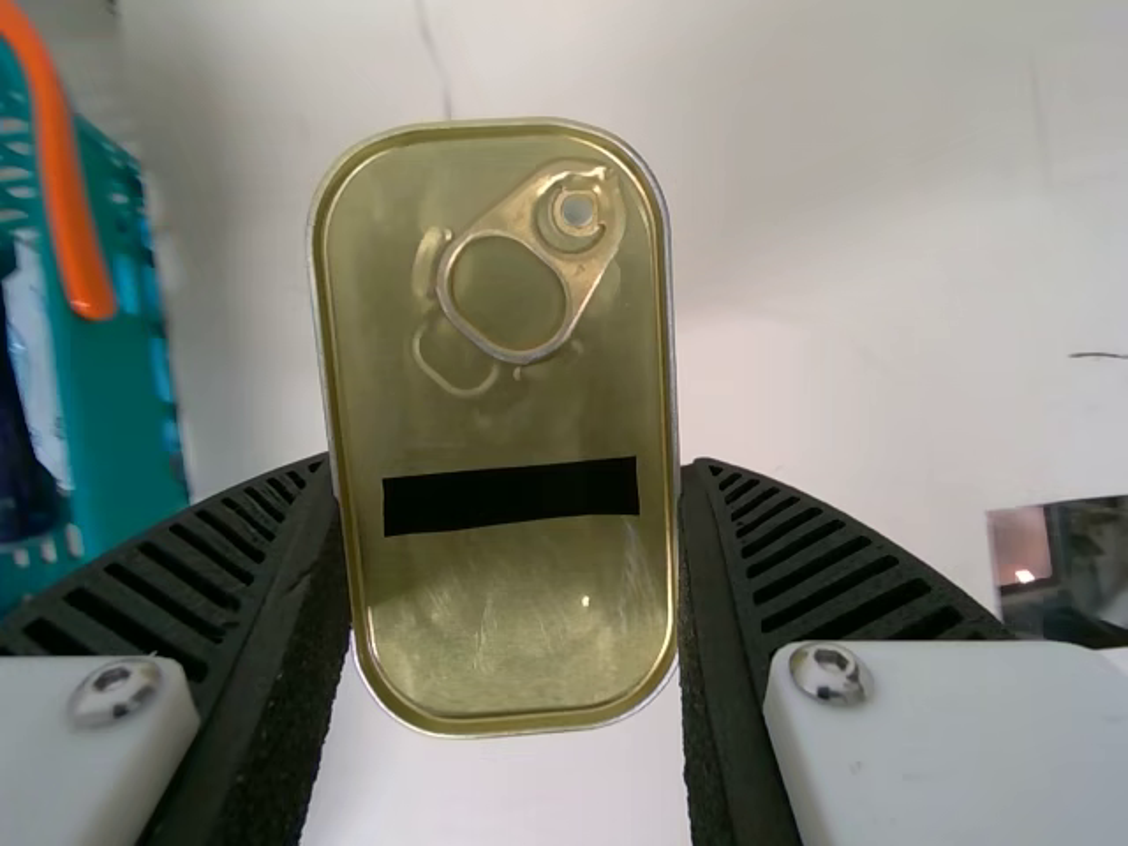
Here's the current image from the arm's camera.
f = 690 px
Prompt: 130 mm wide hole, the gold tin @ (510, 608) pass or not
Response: yes

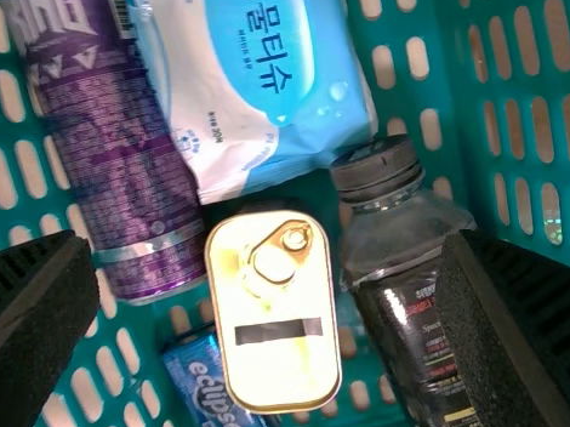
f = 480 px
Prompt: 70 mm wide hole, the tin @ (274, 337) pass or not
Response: yes

